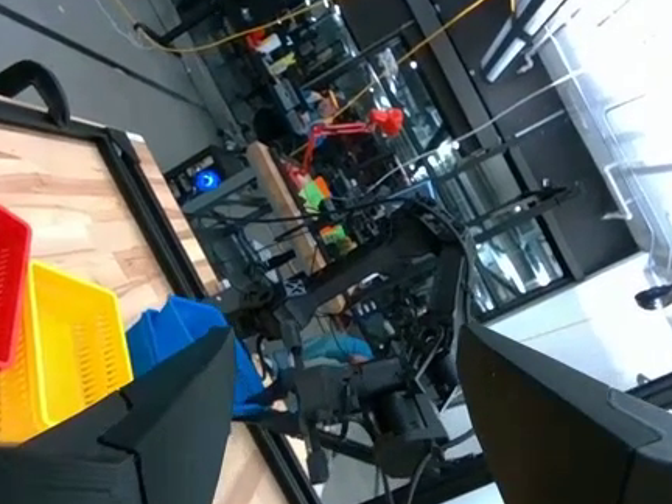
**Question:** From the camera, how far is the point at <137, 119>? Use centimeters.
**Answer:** Roughly 314.9 cm.

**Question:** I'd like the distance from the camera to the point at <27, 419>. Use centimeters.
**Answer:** It's 36.7 cm away.

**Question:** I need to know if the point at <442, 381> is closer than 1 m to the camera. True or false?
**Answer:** True

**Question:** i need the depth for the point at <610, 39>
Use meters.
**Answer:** The camera is 3.870 m from the point at <610, 39>.

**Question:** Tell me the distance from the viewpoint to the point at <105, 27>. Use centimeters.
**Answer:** I'd say 333.5 cm.

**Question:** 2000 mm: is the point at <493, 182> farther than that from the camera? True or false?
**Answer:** True

